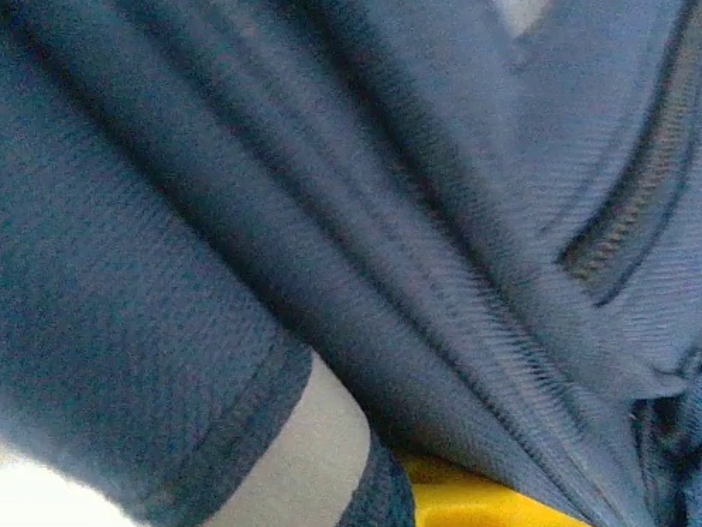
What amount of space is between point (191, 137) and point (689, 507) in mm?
123

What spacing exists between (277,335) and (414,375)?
0.076 ft

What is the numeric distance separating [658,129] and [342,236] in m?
0.07

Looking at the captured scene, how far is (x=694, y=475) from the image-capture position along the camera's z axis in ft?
0.37

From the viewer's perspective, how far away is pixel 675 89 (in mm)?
100

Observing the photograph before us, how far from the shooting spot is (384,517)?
0.196ft

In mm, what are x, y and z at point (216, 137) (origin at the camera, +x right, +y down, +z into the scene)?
(-15, -14, 64)

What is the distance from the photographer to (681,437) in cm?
11.1

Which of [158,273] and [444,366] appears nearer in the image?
[158,273]

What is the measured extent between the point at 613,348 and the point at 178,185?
0.07 m

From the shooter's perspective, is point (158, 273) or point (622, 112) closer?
point (158, 273)

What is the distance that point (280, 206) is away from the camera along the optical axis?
67 mm

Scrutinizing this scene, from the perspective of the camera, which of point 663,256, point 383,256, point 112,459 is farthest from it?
point 663,256

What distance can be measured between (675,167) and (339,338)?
70 mm

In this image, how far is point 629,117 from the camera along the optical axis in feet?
0.32

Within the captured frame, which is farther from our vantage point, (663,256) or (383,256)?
(663,256)

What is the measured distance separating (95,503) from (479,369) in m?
0.08

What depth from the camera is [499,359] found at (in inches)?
3.11

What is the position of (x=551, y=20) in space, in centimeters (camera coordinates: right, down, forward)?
(3.6, -4.4, 9.9)

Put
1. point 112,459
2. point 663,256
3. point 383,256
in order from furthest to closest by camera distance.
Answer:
point 663,256
point 383,256
point 112,459

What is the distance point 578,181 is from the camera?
0.09 metres

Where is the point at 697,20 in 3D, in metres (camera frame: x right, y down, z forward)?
(0.066, -0.046, 0.103)

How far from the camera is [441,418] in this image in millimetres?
76
